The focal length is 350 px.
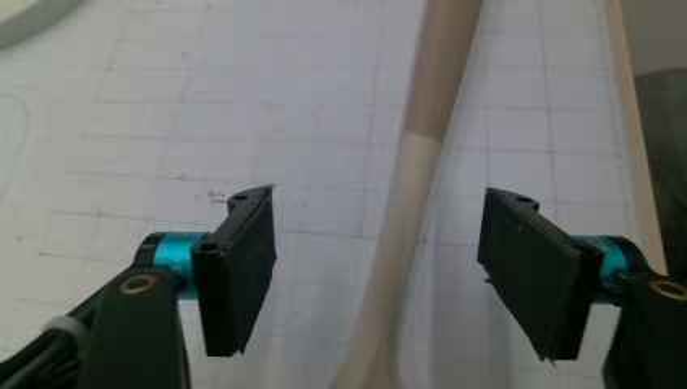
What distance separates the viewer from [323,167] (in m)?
0.150

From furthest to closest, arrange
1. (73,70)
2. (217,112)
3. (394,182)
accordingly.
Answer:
(73,70) > (217,112) > (394,182)

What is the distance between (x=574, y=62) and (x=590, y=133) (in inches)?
1.34

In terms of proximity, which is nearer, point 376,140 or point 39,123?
point 376,140

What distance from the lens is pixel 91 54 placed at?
0.190 metres

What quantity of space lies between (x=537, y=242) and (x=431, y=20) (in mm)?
127

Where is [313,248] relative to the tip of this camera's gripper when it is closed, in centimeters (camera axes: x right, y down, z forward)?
(-2.2, 1.4, 2.6)

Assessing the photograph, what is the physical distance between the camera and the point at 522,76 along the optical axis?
0.491ft

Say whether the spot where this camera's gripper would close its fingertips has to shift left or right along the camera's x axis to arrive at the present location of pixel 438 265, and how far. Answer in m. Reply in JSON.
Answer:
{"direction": "right", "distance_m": 0.025}

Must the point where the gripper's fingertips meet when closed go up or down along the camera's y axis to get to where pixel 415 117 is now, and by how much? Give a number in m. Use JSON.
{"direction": "up", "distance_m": 0.040}

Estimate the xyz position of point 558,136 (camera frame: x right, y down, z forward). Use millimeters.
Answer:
(85, -23, 139)

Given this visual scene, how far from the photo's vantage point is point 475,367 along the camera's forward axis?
11.9 cm

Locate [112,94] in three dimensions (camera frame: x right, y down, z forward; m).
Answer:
(-0.119, -0.051, 0.179)

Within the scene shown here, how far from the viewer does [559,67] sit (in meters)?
0.149

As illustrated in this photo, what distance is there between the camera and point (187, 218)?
0.151m

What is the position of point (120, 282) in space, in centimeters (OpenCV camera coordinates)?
(-4.3, 1.7, 6.7)

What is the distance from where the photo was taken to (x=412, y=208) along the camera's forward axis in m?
0.138

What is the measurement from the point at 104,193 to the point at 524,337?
0.184 m

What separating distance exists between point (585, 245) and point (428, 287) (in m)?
0.066

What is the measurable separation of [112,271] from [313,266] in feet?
0.288

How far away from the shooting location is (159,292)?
0.210 feet

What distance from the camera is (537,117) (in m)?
0.143

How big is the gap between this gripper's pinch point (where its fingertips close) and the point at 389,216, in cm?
2.7

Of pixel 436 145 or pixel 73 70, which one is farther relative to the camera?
pixel 73 70

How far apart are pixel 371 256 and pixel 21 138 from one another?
18.9cm

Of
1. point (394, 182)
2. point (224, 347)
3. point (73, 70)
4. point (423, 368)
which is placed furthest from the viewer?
point (73, 70)
